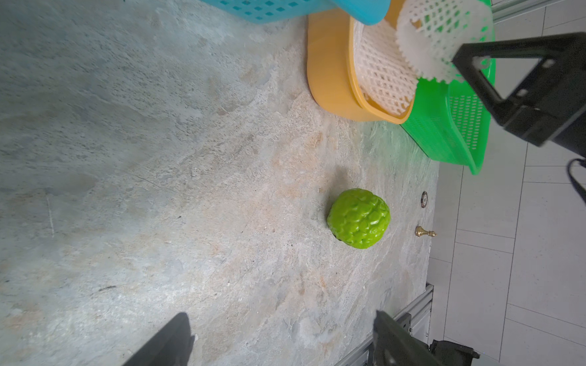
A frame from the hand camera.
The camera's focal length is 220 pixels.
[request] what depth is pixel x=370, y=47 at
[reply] approx. 260 mm
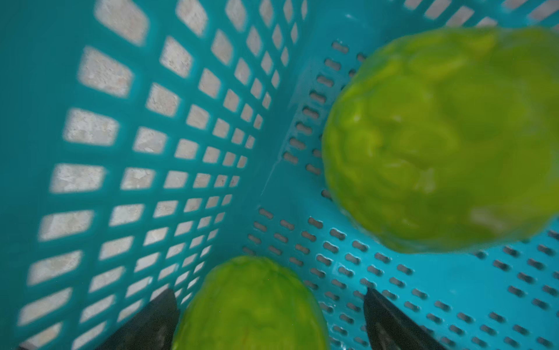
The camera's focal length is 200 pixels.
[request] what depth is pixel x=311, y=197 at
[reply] approx. 121 mm
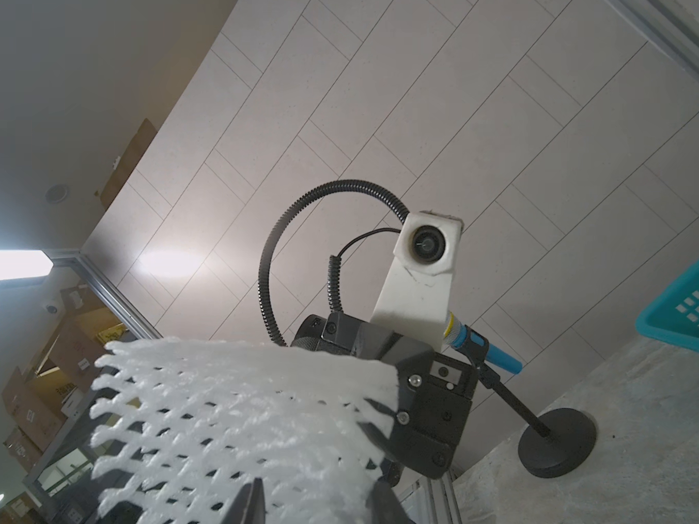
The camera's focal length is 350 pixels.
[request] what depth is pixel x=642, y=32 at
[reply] approx. 632 mm
